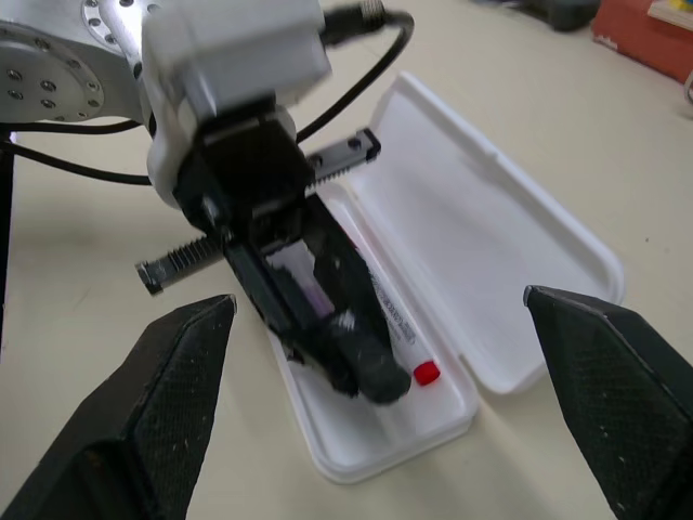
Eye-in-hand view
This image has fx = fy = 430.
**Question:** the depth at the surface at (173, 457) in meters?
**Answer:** 0.07

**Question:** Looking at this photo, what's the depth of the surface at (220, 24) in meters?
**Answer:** 0.10

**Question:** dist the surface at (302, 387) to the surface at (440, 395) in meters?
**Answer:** 0.07

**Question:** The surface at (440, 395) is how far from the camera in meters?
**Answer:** 0.22

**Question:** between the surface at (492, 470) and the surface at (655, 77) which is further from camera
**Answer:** surface at (655, 77)

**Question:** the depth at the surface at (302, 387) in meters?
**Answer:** 0.22

